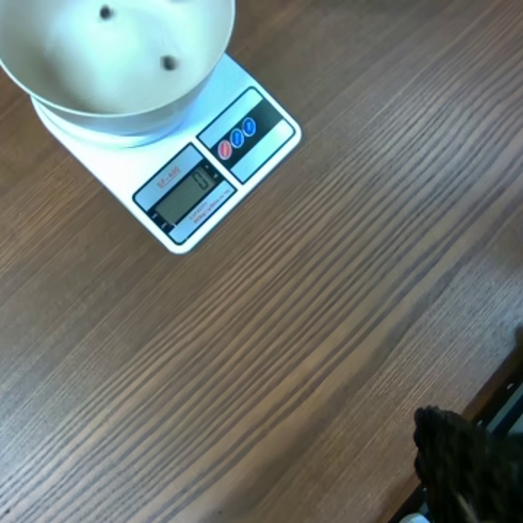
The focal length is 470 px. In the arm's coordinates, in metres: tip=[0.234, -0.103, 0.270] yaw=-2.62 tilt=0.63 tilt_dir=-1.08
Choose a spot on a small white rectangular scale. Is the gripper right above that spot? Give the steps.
Small white rectangular scale: at (182, 179)
Spot straight below the gripper: (198, 367)
Error right in the picture: about -0.014 m
Error up in the picture: about 0.148 m
Picture right, in the arm's axes = (cos(yaw), sin(yaw)) = (cos(-2.62), sin(-2.62)) = (-0.867, -0.498)
Picture up, in the arm's axes = (-sin(yaw), cos(yaw)) = (0.498, -0.867)
Move = error right * picture right + error up * picture up = -0.014 * (-0.867, -0.498) + 0.148 * (0.498, -0.867) = (0.086, -0.121) m
Goal = tip + move = (0.234, -0.103) + (0.086, -0.121) = (0.320, -0.224) m
Distance to move = sqrt(0.086^2 + (-0.121)^2) = 0.148 m
Lined up (within 0.02 m)? 0.148 >= 0.02, so no
